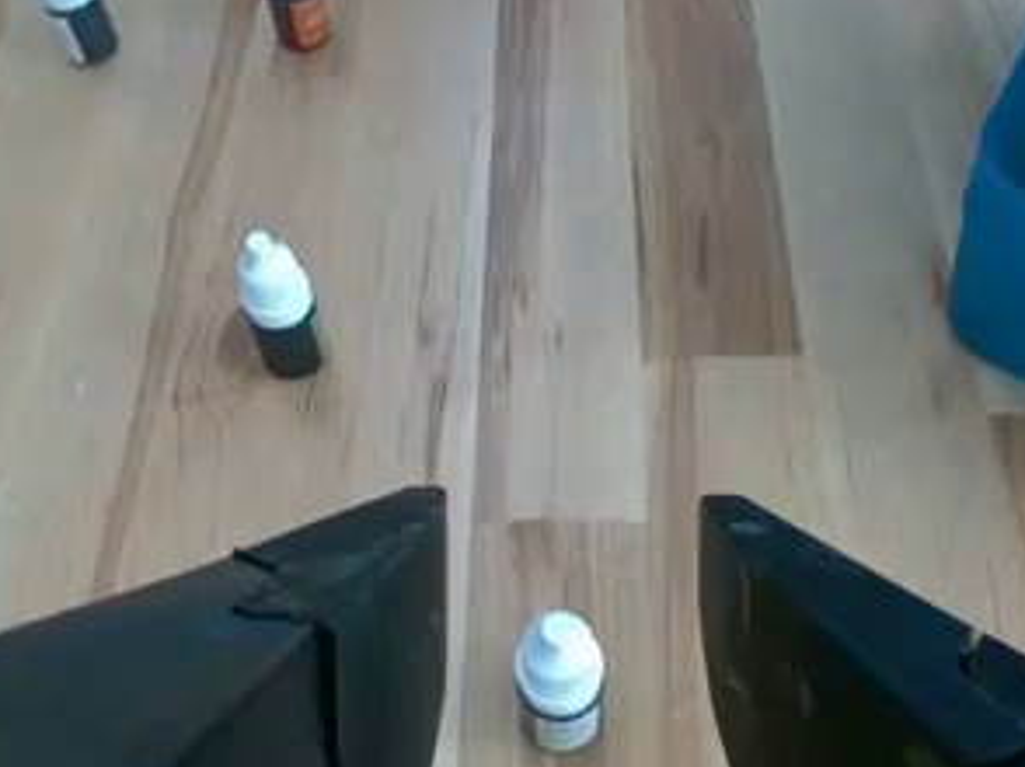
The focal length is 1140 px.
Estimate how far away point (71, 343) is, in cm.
32.2
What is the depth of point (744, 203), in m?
0.335
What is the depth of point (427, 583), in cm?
9.1
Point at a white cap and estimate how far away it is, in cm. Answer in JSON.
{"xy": [273, 284], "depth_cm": 28.5}
